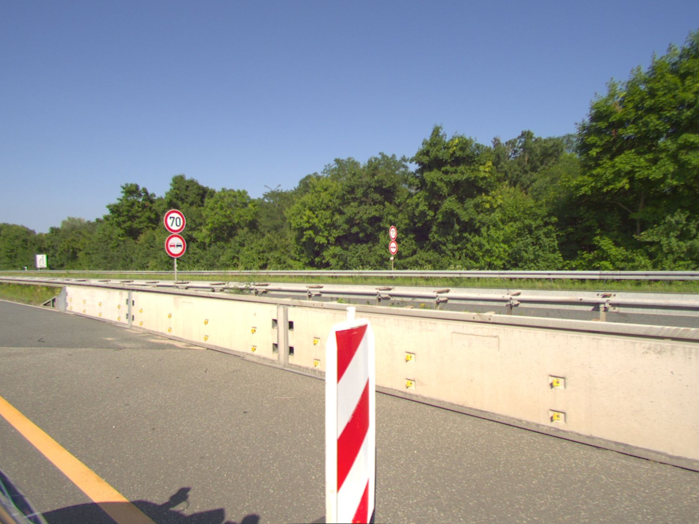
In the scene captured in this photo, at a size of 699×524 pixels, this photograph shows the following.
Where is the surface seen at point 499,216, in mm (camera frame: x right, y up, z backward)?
(7830, 2317, -22904)

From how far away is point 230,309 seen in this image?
23.2 ft

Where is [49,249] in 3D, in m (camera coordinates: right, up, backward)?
(-49.12, 2.05, -70.50)

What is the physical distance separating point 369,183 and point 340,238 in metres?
6.45

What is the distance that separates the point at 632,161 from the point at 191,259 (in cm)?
3565

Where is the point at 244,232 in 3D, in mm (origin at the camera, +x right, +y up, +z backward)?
(-9066, 2456, -37356)

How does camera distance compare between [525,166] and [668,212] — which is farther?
[525,166]

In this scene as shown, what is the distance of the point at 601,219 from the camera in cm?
2083

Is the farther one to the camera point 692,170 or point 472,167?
point 472,167

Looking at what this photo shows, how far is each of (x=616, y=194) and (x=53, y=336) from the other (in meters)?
22.1

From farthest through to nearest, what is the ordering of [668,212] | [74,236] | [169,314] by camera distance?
[74,236]
[668,212]
[169,314]

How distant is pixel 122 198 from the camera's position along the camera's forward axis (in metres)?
53.5

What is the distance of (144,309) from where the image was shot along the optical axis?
9553mm

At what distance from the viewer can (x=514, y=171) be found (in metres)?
43.4

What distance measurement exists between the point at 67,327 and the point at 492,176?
2038 centimetres

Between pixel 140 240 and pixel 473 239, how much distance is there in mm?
41360

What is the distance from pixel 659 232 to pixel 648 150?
321cm

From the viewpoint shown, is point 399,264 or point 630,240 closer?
point 630,240

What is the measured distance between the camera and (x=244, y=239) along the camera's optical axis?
3768cm

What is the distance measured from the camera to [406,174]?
1019 inches

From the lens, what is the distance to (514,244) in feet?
73.6

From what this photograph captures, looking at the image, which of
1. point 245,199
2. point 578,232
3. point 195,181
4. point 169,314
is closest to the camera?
point 169,314

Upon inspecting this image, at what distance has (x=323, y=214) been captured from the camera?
31330mm
